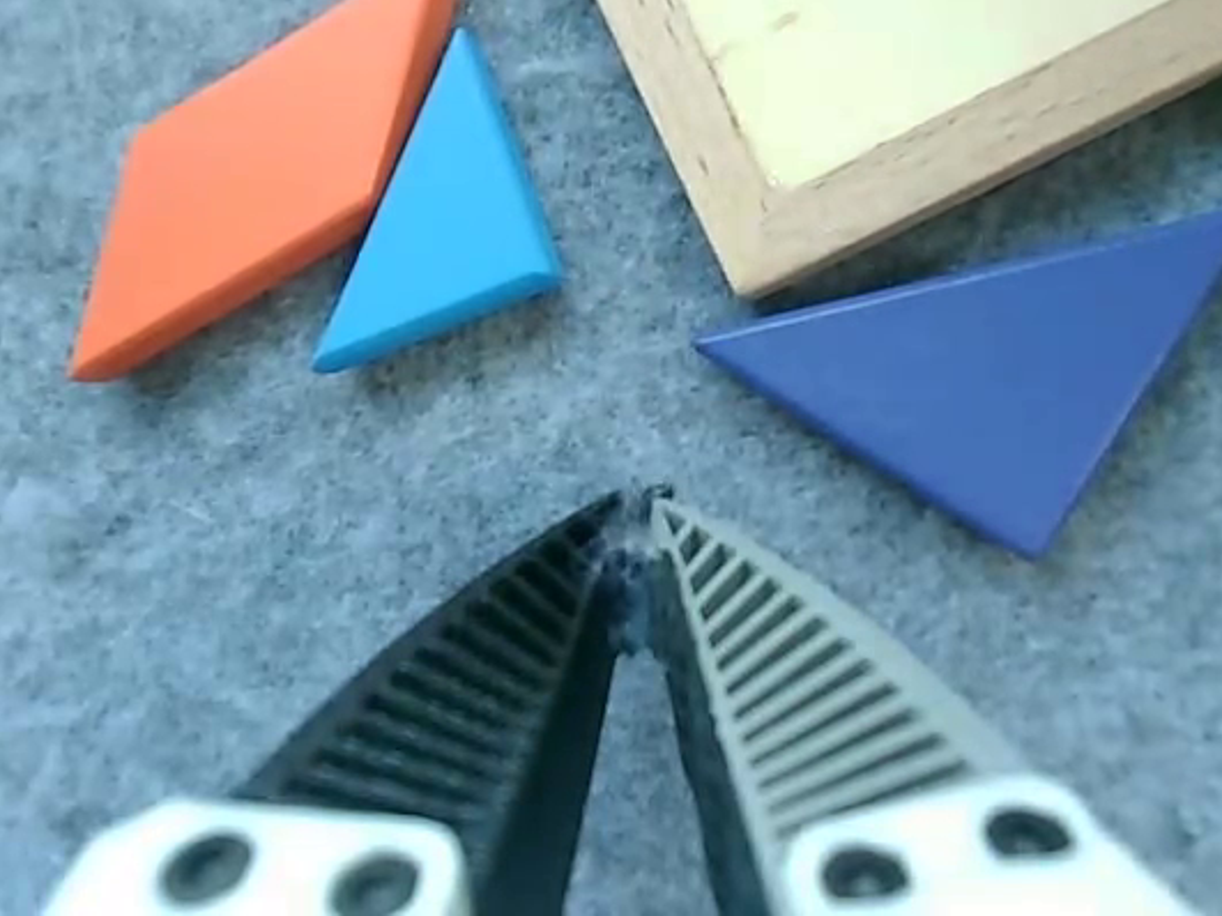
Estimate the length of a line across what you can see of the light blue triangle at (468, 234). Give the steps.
Real size ≈ 2.5 cm
Opposite edges: (384, 197), (560, 275)
Apparent size = √((560 - 384)² + (275 - 197)²) = 193 px
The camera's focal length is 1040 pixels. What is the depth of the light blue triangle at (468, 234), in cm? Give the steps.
Depth = focal length · real size / apparent size = 1040 · 2.5 / 193 = 13.5 cm
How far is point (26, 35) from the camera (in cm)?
15.3
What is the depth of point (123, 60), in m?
0.15
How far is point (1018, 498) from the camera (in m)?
0.12
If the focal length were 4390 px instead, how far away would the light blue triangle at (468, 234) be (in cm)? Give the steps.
Depth = focal length · real size / apparent size = 4390 · 2.5 / 193 = 56.9 cm
